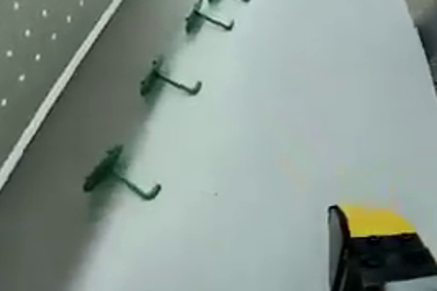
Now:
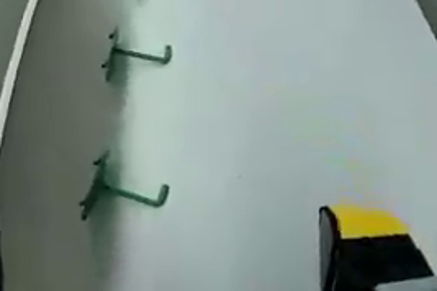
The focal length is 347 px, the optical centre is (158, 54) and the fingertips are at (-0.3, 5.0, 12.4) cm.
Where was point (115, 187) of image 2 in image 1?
[120, 175]
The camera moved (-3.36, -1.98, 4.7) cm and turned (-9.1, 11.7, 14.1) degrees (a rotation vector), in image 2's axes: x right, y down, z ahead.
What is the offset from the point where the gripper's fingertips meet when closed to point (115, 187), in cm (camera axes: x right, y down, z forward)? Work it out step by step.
Same point in image 1: (120, 175)
Lens distortion: small
With the camera's turn undone = (120, 175) rotated by (9.1, -11.7, -14.1) degrees = (74, 134)
Disparity in y = 134 - 187 = -53 px
Pixels from centre = 134 - 54 = 80 px
Depth = (focal length × move down - pixels from centre × move ahead) / disparity = (347 × (-1.98) - 80 × 4.7) / (-53) = (-687.06 - 376) / (-53) = -1063.06 / (-53) = 20.1 cm
Right of the camera ≈ -2.6 cm
Down from the camera ≈ 8.1 cm
From the fingertips = (right, down, depth) - fingertips = (-2.6, 8.1, 20.1) - (-0.3, 5.0, 12.4) = (-2.3, 3.1, 7.7) cm
Would closing now pinch that exact spot? no
